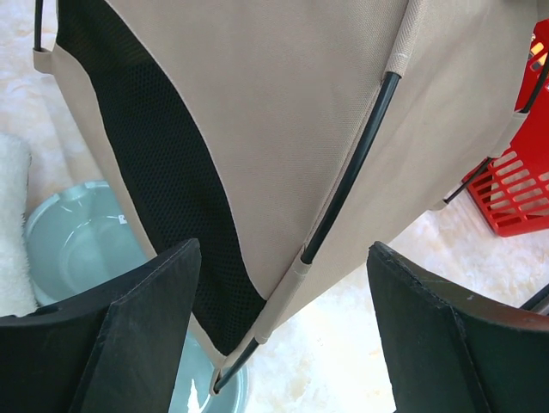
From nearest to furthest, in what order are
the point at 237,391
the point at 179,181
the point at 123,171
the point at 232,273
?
the point at 232,273
the point at 179,181
the point at 123,171
the point at 237,391

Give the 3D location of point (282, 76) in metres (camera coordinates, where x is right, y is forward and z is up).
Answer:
(0.004, 0.168, 0.065)

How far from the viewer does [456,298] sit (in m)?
0.083

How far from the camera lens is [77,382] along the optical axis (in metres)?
0.066

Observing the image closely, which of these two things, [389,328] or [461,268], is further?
[461,268]

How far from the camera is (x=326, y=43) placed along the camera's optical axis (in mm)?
154

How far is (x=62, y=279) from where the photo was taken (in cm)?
34.7

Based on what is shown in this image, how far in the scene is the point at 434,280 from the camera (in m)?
0.097

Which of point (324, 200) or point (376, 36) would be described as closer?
point (376, 36)

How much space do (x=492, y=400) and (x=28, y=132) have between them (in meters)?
0.494

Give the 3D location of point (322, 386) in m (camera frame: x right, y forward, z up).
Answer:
(0.055, 0.381, -0.206)

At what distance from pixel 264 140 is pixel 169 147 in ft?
0.346

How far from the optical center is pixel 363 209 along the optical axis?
203 millimetres

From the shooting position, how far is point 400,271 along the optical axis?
0.106 m

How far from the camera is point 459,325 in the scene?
0.227ft

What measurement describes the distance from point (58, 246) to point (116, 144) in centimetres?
14.4

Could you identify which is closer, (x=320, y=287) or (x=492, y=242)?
(x=320, y=287)

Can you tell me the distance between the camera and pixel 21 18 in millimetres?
457

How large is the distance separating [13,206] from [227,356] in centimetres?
22.9

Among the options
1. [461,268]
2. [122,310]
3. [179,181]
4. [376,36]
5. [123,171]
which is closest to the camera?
[122,310]

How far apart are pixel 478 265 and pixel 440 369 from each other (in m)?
0.509

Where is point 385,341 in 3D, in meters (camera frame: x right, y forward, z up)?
(0.040, 0.121, -0.049)
